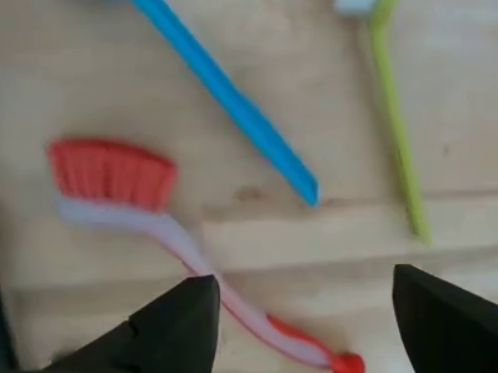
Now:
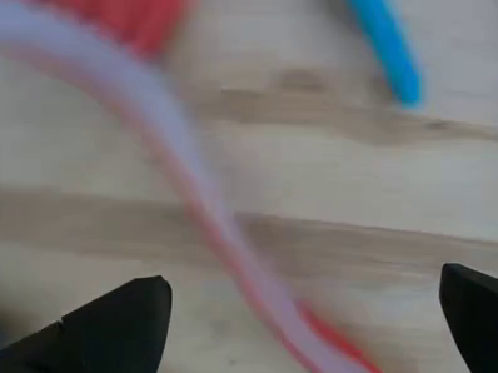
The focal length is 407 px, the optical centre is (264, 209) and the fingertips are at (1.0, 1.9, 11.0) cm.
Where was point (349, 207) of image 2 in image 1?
[288, 255]
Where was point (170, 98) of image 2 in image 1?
[176, 224]
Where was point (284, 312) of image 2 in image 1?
[258, 322]
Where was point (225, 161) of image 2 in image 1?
[211, 247]
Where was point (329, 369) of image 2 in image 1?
[290, 348]
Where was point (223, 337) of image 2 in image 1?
[226, 339]
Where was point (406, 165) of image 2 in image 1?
[317, 226]
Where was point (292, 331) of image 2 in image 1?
[264, 332]
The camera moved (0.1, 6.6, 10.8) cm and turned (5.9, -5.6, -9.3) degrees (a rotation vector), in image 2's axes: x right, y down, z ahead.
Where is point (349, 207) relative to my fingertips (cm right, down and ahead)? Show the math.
Same point in image 1: (288, 255)
Lens distortion: small
Corrected for the turn = (288, 255) rotated by (-5.9, 5.6, 9.3) degrees = (317, 305)
Parallax in y = 305 - 207 = 98 px
Pixels from centre = 305 - 209 = 96 px
Depth = (focal length × move down - pixels from centre × move ahead) / parallax = (407 × 6.6 - 96 × 10.8) / 98 = (2686.2 - 1036.8) / 98 = 1649.4 / 98 = 16.8 cm
Right of the camera = (x - centre x) × depth / focal length = (349 - 264) × 16.8 / 407 = 3.5 cm
Down from the camera = (y - centre y) × depth / focal length = (207 - 209) × 16.8 / 407 = -0.1 cm
Offset = (right, down, depth) - fingertips = (3.5, -0.1, 16.8) - (1.0, 1.9, 11.0) = (2.5, -2.0, 5.8) cm
Between the fingers? no
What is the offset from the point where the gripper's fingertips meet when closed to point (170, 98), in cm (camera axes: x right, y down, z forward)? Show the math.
Same point in image 1: (176, 224)
Lens distortion: small
Corrected for the turn = (176, 224) rotated by (-5.9, 5.6, 9.3) degrees = (212, 254)
Parallax in y = 254 - 98 = 156 px
Pixels from centre = 254 - 209 = 45 px
Depth = (focal length × move down - pixels from centre × move ahead) / parallax = (407 × 6.6 - 45 × 10.8) / 156 = (2686.2 - 486) / 156 = 2200.2 / 156 = 14.1 cm
Right of the camera = (x - centre x) × depth / focal length = (170 - 264) × 14.1 / 407 = -3.3 cm
Down from the camera = (y - centre y) × depth / focal length = (98 - 209) × 14.1 / 407 = -3.8 cm
Offset = (right, down, depth) - fingertips = (-3.3, -3.8, 14.1) - (1.0, 1.9, 11.0) = (-4.3, -5.7, 3.1) cm
Between the fingers? no
